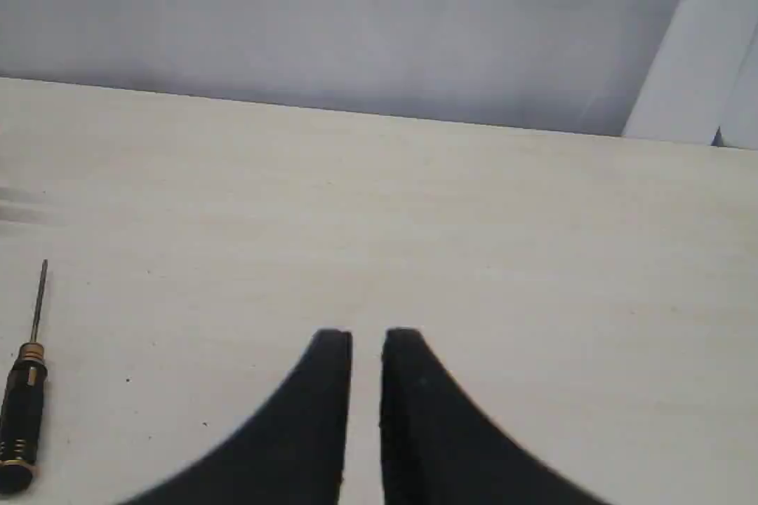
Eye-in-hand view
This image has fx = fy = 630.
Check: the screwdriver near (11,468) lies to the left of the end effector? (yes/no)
Yes.
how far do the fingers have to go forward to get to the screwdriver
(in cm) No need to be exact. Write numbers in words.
Eleven centimetres.
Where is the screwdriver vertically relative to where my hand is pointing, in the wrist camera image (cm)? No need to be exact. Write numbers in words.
Down by twelve centimetres.
